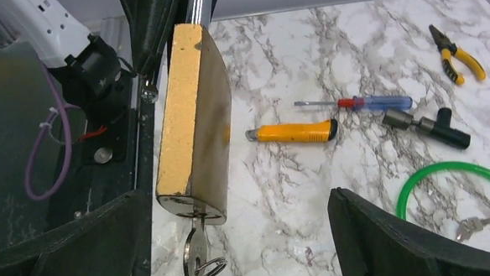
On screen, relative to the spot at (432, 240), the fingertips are higher.
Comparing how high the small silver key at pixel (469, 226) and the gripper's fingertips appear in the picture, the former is lower.
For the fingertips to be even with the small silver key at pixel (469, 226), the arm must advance 12.4 cm.
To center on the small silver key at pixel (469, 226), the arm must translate right.
